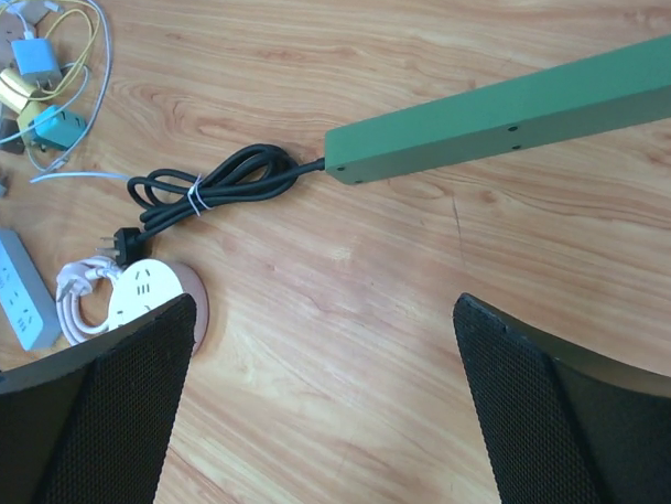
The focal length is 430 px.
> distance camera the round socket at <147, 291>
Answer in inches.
15.1
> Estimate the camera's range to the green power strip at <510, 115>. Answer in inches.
9.7
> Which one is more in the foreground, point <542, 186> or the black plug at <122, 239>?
point <542, 186>
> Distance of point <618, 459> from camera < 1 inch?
No
